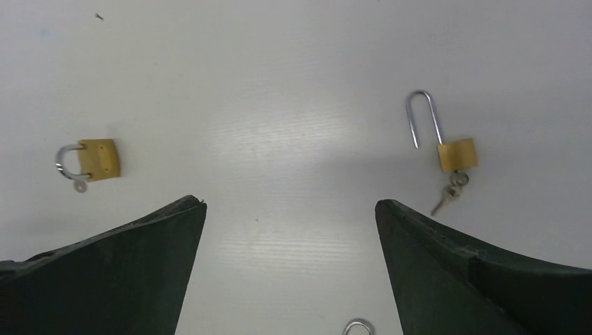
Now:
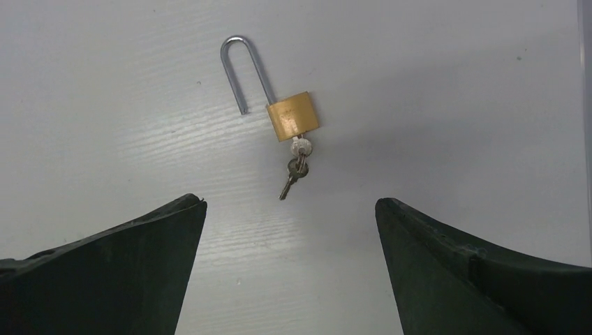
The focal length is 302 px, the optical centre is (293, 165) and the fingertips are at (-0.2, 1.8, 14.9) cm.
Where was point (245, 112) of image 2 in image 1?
[418, 147]
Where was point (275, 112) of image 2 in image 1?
[443, 150]
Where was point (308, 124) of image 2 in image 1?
[468, 162]
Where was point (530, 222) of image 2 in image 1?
out of view
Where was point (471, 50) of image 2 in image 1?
out of view
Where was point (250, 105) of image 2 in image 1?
[423, 143]
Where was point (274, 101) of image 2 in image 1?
[443, 142]
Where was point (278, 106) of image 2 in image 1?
[446, 146]
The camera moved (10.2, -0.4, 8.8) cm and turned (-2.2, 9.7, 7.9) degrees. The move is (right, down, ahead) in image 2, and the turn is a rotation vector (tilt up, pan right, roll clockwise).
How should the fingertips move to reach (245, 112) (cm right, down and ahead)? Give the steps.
Match in image 1: (418, 147)
Lens distortion: small
Without the rotation = (418, 147) rotated by (2.2, -9.7, -7.9) degrees = (358, 124)
Disparity in x = 358 - 245 = 113 px
Pixels from centre = 358 - 293 = 65 px
Depth = (focal length × move right - pixels from centre × move ahead) / disparity = (302 × 10.2 - 65 × 8.8) / 113 = (3080.4 - 572) / 113 = 2508.4 / 113 = 22.2 cm
Right of the camera = (x - centre x) × depth / focal length = (245 - 293) × 22.2 / 302 = -3.5 cm
Down from the camera = (y - centre y) × depth / focal length = (112 - 165) × 22.2 / 302 = -3.9 cm
Offset = (right, down, depth) - fingertips = (-3.5, -3.9, 22.2) - (-0.2, 1.8, 14.9) = (-3.3, -5.7, 7.3) cm
Between the fingers? no
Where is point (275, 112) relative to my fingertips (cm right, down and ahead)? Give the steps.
Match in image 1: (443, 150)
Lens distortion: small
Without the rotation = (443, 150) rotated by (2.2, -9.7, -7.9) degrees = (380, 124)
Disparity in x = 380 - 275 = 105 px
Pixels from centre = 380 - 293 = 87 px
Depth = (focal length × move right - pixels from centre × move ahead) / disparity = (302 × 10.2 - 87 × 8.8) / 105 = (3080.4 - 765.6) / 105 = 2314.8 / 105 = 22.0 cm
Right of the camera = (x - centre x) × depth / focal length = (275 - 293) × 22.0 / 302 = -1.3 cm
Down from the camera = (y - centre y) × depth / focal length = (112 - 165) × 22.0 / 302 = -3.9 cm
Offset = (right, down, depth) - fingertips = (-1.3, -3.9, 22.0) - (-0.2, 1.8, 14.9) = (-1.1, -5.7, 7.1) cm
Between the fingers? no
